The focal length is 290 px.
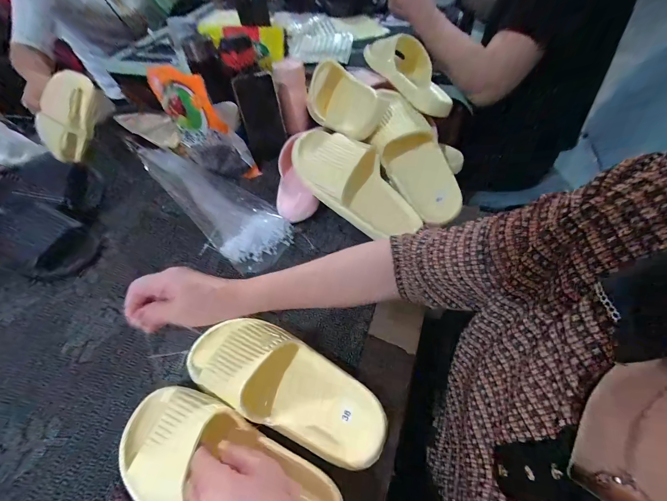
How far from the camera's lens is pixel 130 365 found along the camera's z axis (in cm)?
39.1

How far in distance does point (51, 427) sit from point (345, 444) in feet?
1.17

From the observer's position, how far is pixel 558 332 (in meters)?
0.21

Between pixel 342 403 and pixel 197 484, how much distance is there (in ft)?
0.51

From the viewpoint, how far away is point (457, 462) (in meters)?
0.32

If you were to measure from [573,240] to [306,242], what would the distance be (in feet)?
1.18

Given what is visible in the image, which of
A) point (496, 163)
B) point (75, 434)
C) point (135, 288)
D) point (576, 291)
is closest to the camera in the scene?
point (576, 291)

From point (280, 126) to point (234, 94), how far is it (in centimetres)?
10.6

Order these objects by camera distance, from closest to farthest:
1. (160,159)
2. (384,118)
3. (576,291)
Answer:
(576,291) < (384,118) < (160,159)

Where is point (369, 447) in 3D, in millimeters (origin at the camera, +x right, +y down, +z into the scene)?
(38, 204, 301)

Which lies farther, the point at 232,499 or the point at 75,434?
the point at 75,434

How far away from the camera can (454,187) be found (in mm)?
527

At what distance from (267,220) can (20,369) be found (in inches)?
15.62

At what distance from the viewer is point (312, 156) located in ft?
1.57

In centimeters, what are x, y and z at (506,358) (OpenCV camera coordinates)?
(15.7, 9.8, 26.4)

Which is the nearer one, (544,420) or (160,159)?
(544,420)

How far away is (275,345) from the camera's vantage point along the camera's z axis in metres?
0.33

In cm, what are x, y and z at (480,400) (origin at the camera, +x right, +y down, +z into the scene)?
(14.4, 14.7, 28.4)

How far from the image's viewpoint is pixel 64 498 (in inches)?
12.12

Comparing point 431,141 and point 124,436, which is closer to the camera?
point 124,436

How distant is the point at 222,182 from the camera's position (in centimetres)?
59.5

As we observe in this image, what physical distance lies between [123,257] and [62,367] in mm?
184

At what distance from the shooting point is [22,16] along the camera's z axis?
3.054 feet
